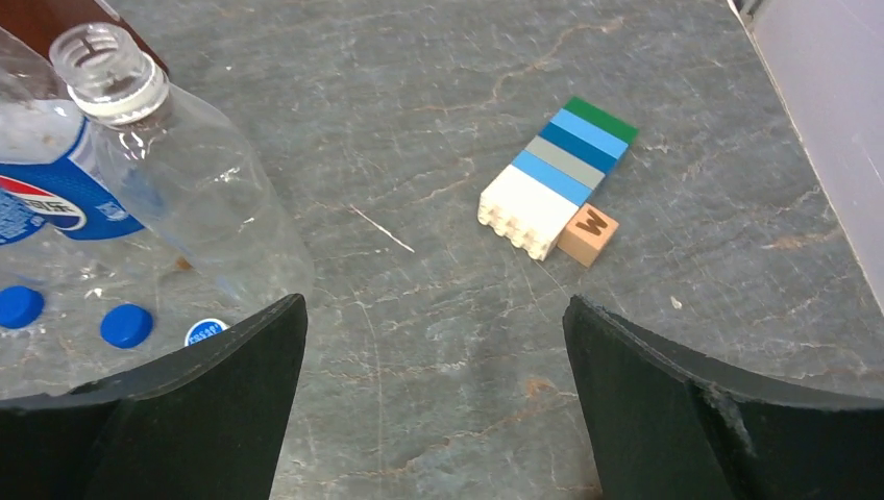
1. Tell me if the bottle at <179, 167> is wider than 10 cm.
no
2. Say the depth of the cap at <127, 323>. In centimeters, please.
31.4 cm or so.
3. How wide is the cap at <127, 323>, so I know how far to open the claw in centimeters?
Just about 3.2 cm.
4. Estimate the distance between the camera and the bottle at <179, 167>. In centimeters, please.
Depth: 18.9 cm.
